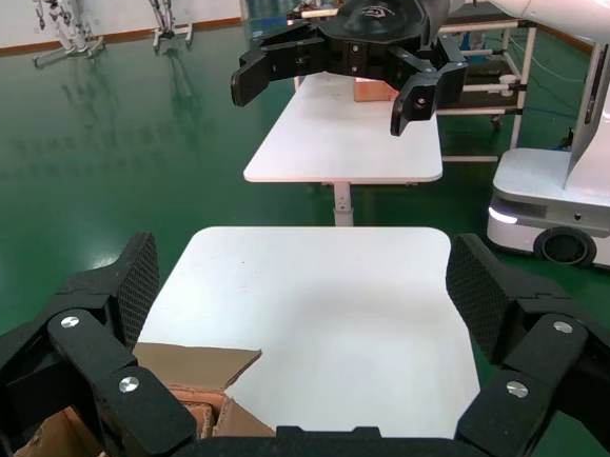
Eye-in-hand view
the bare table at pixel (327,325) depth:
0.779 meters
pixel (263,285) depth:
0.853 meters
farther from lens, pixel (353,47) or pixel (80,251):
Pixel (80,251)
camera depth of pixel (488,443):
0.075 meters
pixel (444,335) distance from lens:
0.764 meters
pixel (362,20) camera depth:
0.322 meters
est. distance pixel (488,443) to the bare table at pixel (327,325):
0.716 meters
